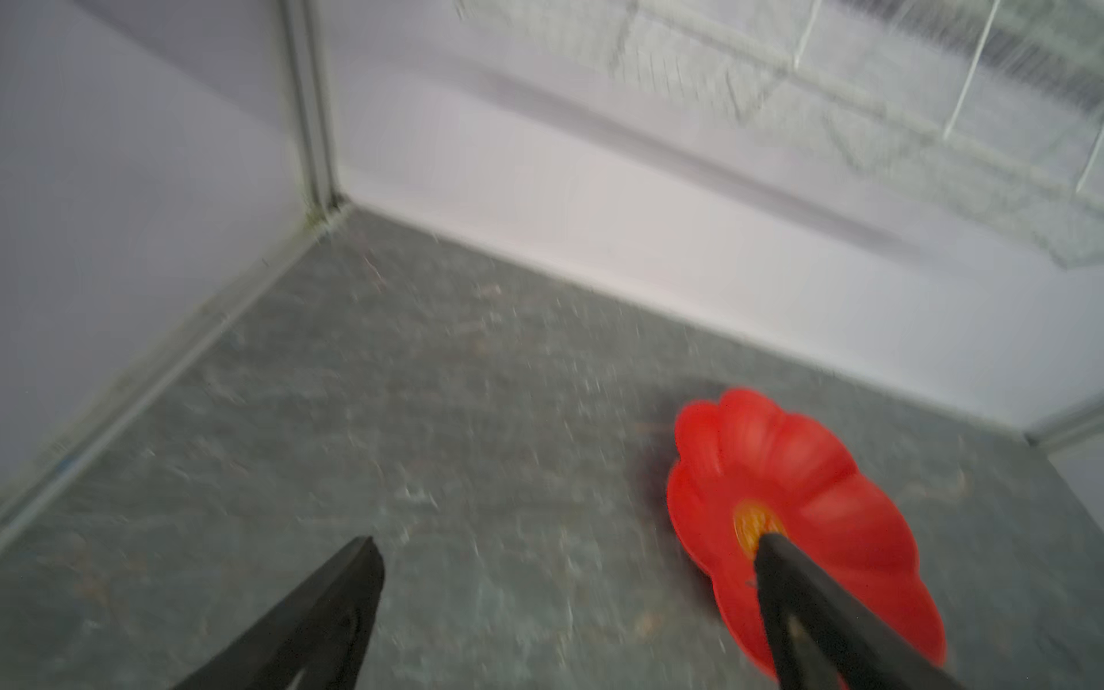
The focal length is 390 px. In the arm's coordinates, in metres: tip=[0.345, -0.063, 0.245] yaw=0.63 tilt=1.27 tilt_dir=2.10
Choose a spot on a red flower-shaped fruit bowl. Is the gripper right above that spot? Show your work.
Red flower-shaped fruit bowl: at (777, 441)
Where the gripper would land: (446, 685)
Error right in the picture ≈ 0.324 m
Error up in the picture ≈ 0.198 m
Picture right, in the arm's axes = (cos(yaw), sin(yaw)) = (cos(0.63), sin(0.63)) = (0.808, 0.589)
Picture up, in the arm's axes = (-sin(yaw), cos(yaw)) = (-0.589, 0.808)
Move = error right × picture right + error up × picture up = 0.324 × (0.808, 0.589) + 0.198 × (-0.589, 0.808) = (0.145, 0.351) m
Goal = tip + move = (0.345, -0.063) + (0.145, 0.351) = (0.490, 0.288) m
Length of the move = √(0.145² + 0.351²) = 0.380 m
Lined up (within 0.02 m)? 0.380 ≥ 0.02, so no
